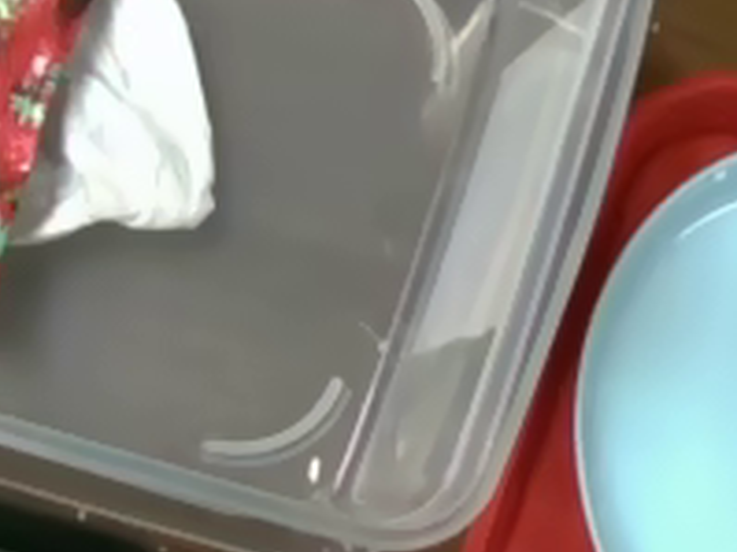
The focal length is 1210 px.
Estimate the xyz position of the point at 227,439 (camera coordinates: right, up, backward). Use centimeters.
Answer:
(-3.4, -4.1, -31.1)

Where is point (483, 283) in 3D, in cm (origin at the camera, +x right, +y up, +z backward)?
(2.6, -0.2, -26.6)

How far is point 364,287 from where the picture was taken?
0.328 meters

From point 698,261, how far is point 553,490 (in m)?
0.082

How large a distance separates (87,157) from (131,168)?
0.034ft

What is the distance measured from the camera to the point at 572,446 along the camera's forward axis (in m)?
0.330

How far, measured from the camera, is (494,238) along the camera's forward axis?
0.882 feet

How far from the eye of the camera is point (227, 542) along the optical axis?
30.7 cm

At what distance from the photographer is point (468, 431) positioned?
0.767 ft

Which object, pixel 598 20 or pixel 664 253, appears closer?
pixel 598 20

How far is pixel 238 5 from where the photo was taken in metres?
0.341

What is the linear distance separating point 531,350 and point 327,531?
0.169 ft

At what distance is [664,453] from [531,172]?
113 millimetres

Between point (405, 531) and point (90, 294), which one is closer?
point (405, 531)

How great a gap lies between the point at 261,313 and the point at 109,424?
46 millimetres

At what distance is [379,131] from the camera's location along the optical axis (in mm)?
340

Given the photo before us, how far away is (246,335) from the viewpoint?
31.9cm

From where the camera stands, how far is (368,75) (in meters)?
0.343

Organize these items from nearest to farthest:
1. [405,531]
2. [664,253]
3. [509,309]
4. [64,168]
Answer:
[405,531], [509,309], [64,168], [664,253]

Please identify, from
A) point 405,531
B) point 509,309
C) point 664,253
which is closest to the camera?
point 405,531

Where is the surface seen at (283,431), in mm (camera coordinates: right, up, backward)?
(-20, -40, -313)

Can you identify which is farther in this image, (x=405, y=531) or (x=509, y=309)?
(x=509, y=309)
